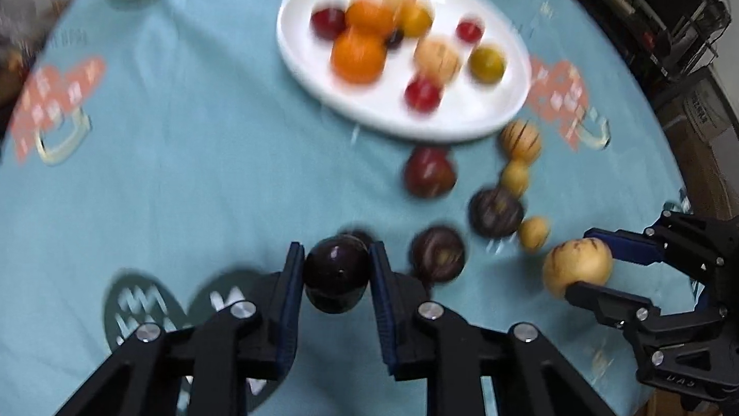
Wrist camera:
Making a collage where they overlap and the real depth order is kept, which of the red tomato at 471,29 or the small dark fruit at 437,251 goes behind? the red tomato
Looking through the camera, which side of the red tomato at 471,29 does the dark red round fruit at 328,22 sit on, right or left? left
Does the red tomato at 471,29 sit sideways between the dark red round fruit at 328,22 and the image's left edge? no
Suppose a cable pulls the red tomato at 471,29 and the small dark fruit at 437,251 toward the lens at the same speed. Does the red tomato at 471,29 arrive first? no
